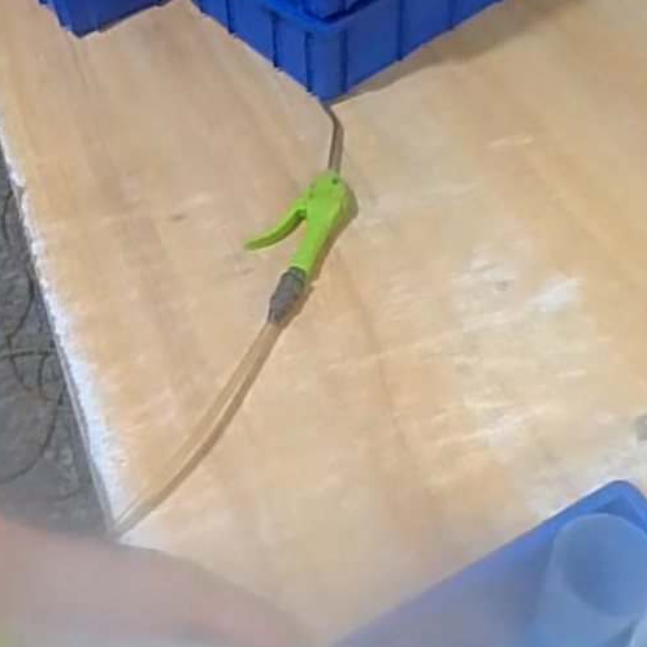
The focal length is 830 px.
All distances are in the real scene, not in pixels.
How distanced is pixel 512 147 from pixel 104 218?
0.407 meters

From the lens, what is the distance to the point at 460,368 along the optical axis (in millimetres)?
691

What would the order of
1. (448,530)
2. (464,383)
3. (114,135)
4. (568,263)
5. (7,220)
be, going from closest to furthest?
1. (448,530)
2. (464,383)
3. (568,263)
4. (114,135)
5. (7,220)

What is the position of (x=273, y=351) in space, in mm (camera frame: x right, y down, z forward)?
(-42, 23, 701)

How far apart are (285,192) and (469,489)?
329 millimetres

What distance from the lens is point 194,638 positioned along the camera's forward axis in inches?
11.55

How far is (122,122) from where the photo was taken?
0.859 m

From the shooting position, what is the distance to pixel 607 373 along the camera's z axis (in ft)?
2.265

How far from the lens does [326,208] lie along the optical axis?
758 millimetres

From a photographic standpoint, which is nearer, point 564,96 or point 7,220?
point 564,96

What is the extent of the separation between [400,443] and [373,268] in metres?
0.173

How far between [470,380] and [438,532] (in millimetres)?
131

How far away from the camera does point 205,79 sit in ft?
2.959

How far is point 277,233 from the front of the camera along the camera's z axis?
765mm

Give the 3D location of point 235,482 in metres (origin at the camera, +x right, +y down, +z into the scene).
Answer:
(-0.067, 0.122, 0.643)

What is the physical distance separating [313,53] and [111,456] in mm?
449

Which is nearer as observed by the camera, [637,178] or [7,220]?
[637,178]

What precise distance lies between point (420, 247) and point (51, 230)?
0.348m

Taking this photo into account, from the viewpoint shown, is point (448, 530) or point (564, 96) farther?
point (564, 96)

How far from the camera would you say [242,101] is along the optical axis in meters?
0.868

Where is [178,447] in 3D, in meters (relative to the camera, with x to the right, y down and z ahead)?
(-0.114, 0.098, 0.659)

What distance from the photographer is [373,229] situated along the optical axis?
0.773 metres

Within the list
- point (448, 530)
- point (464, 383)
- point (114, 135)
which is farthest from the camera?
point (114, 135)
